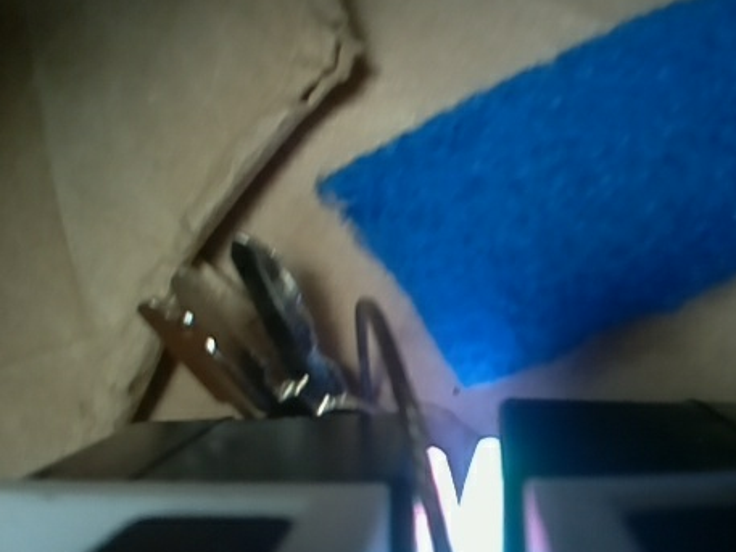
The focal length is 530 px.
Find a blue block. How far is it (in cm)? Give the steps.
Pixel: (558, 210)
Edges: (615, 29), (733, 272)
Size in the image = sqrt((733 - 615)^2 + (272 - 29)^2) = 270 px
True size: about 2.6 cm
Distance from the camera = focal length * true size / size in the image = 530 * 2.6 / 270 = 5.1 cm
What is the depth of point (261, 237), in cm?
7.8
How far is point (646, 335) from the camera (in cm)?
6.9
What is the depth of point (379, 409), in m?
0.07
